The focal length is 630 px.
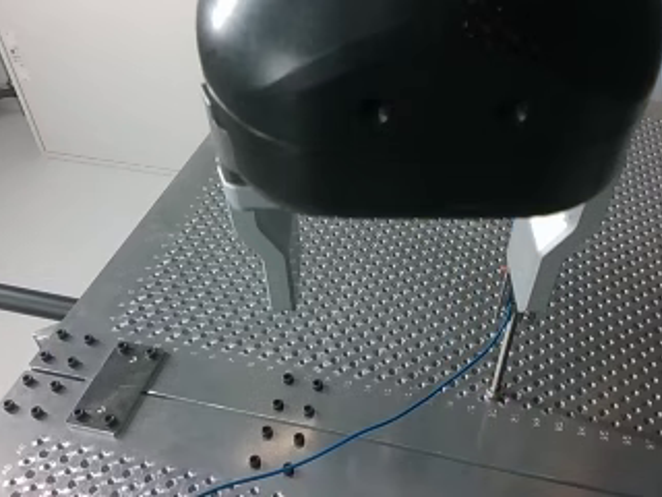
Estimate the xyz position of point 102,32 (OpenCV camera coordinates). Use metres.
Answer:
(-0.618, -0.585, 1.763)

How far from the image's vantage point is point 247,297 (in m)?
0.698

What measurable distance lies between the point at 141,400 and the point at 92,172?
1642 mm

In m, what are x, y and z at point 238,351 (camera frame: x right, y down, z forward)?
(-0.093, 0.104, 0.641)

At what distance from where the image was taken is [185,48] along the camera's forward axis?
1732 mm

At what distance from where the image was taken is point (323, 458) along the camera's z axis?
1.797ft

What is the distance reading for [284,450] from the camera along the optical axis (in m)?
0.554

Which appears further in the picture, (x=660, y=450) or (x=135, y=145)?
(x=135, y=145)

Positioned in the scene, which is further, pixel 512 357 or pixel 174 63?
pixel 174 63

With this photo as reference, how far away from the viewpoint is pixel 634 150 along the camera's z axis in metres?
0.904

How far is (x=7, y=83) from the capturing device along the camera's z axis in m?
2.275

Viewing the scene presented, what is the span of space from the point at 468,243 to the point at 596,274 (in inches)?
5.93

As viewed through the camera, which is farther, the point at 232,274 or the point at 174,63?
the point at 174,63

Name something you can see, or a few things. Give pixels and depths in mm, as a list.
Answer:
- post (501,359): 560 mm

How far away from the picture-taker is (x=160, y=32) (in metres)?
1.715

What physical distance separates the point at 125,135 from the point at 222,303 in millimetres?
1459

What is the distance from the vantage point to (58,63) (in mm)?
1874

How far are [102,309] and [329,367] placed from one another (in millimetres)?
259
